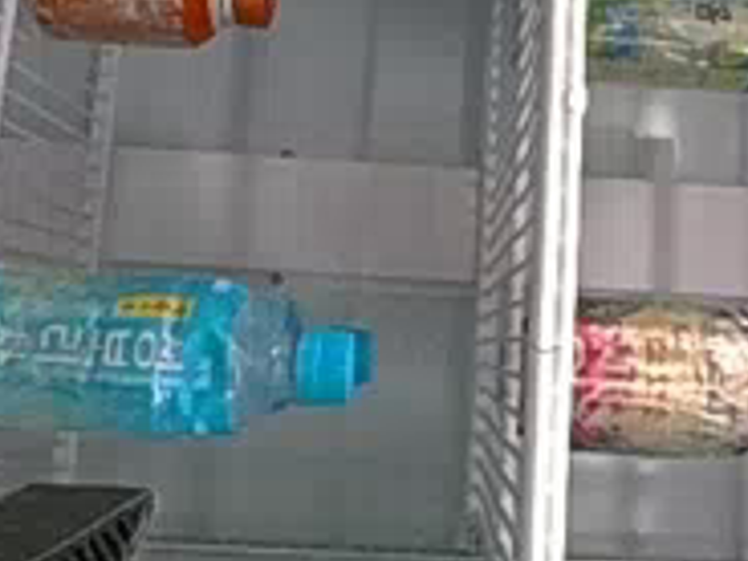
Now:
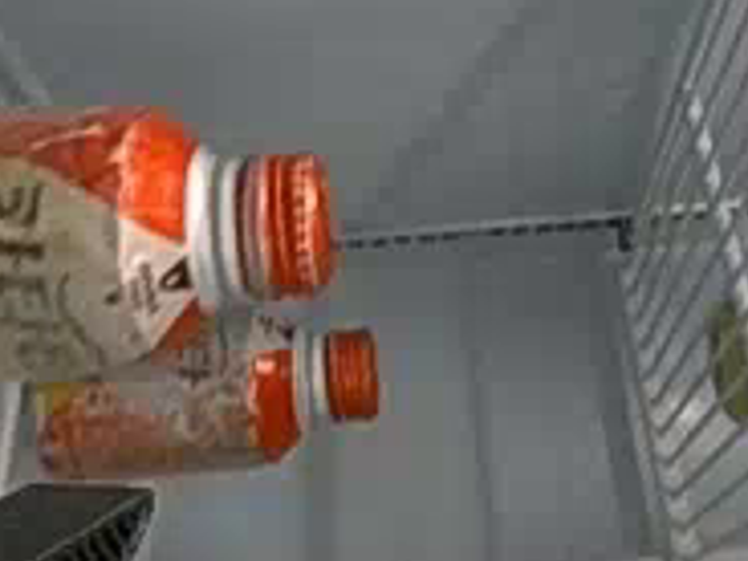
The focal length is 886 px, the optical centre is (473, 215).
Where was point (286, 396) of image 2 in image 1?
[204, 1]
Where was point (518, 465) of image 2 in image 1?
[393, 92]
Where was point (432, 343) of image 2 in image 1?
out of view
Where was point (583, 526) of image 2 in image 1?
[431, 142]
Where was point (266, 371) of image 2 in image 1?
out of view
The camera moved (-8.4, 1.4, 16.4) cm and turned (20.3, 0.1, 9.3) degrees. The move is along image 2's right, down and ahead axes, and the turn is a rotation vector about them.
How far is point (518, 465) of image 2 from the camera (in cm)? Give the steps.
Same point in image 1: (393, 92)
Lens distortion: small
Corrected for the turn = (393, 92) rotated by (-20.3, -0.1, -9.3) degrees = (397, 424)
Parallax in x = 397 − 518 = -121 px
Pixels from centre = 397 − 473 = -76 px
Depth = (focal length × move right − pixels from centre × move ahead) / parallax = (886 × (-8.4) − (-76) × 16.4) / (-121) = (-7442.4 − (-1246.4)) / (-121) = -6196 / (-121) = 51.2 cm
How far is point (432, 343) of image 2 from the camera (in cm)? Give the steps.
Same point in image 1: out of view, so can't triangulate
Depth by eye ≈ 53.7 cm
